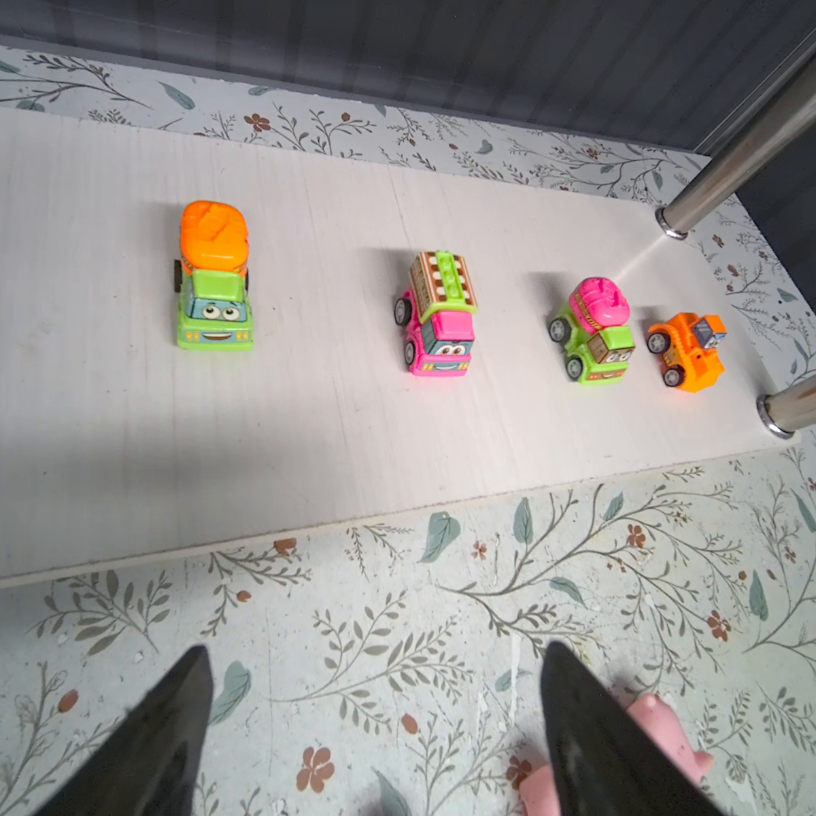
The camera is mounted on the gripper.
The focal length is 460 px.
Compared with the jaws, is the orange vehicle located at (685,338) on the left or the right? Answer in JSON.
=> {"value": "right"}
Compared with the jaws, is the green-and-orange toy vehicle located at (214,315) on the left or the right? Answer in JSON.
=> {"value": "left"}
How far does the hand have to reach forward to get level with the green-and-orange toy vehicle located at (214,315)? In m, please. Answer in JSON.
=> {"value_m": 0.114}
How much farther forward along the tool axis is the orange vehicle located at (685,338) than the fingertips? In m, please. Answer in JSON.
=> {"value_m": 0.202}
